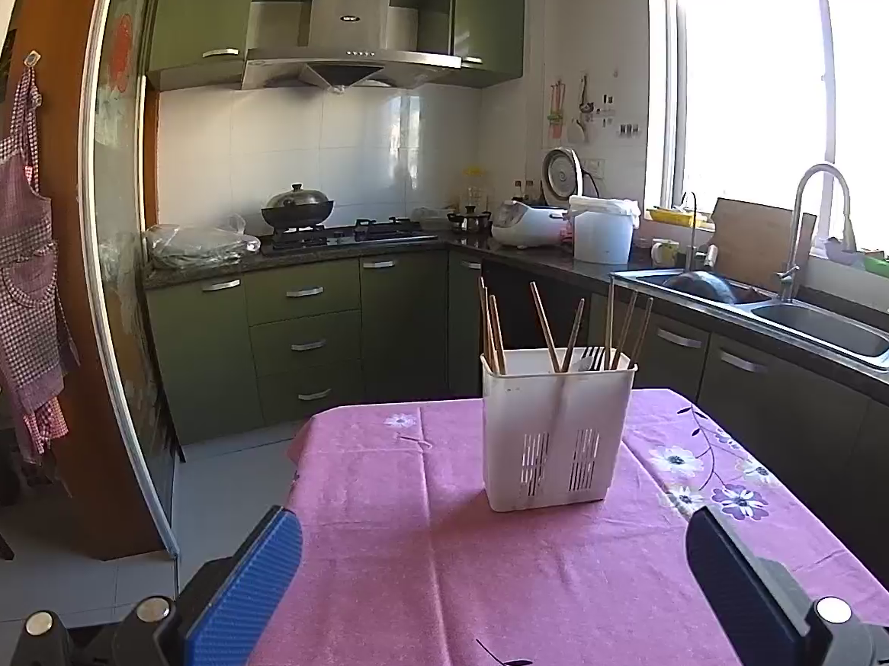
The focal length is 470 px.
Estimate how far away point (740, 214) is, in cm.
135.0
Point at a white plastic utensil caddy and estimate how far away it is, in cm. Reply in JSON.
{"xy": [554, 427], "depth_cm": 43.9}
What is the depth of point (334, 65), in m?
1.584
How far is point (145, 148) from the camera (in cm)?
145.3
